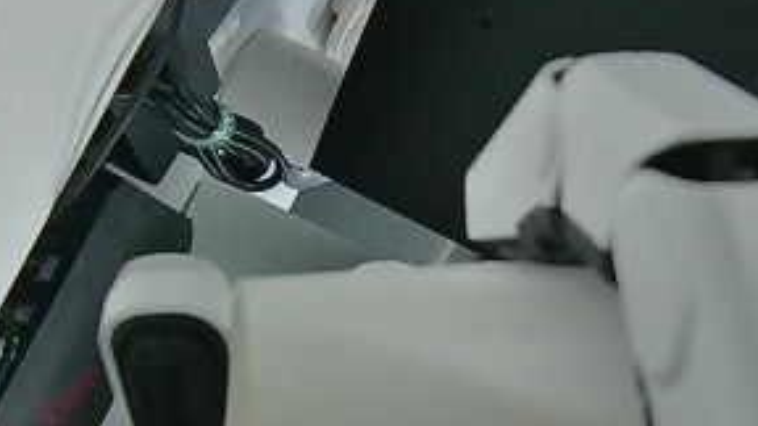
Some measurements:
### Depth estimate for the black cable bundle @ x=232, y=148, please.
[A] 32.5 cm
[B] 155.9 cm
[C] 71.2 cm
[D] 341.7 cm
[C] 71.2 cm

